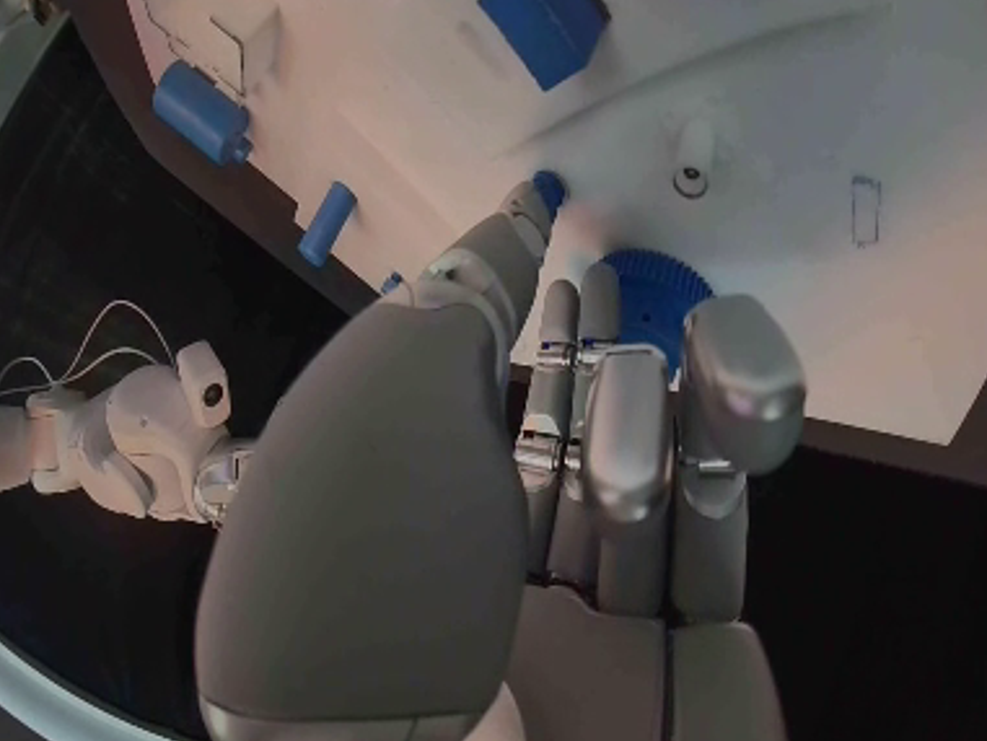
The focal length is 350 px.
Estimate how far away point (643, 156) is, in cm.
9.7
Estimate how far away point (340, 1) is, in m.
0.088
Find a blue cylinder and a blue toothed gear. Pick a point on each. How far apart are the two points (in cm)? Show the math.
Blue cylinder: pixel (335, 208), depth ~ 16.7 cm
Blue toothed gear: pixel (659, 291), depth ~ 12.2 cm
Offset in the image plane ~ 15.0 cm
Depth offset = 16.7 - 12.2 = 4.5 cm
Straight-line distance = sqrt(offset in the image plane**2 + depth offset**2) = sqrt(15.0**2 + 4.5**2) = 15.7 cm
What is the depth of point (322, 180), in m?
0.191
